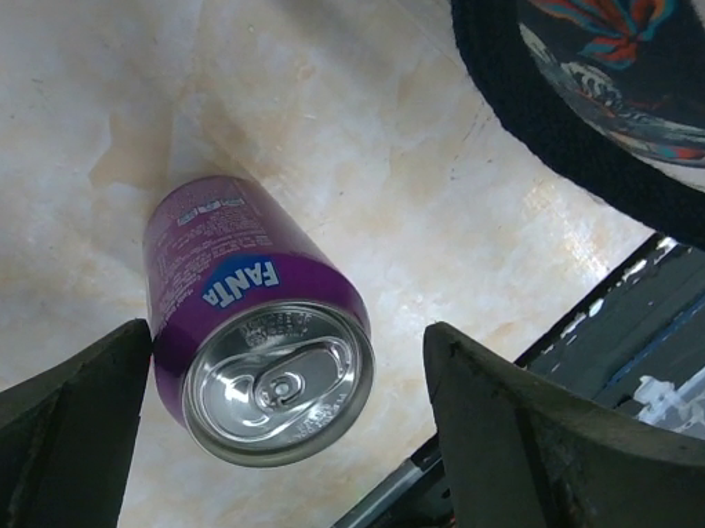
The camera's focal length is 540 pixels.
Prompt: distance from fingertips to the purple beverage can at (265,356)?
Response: I estimate 15mm.

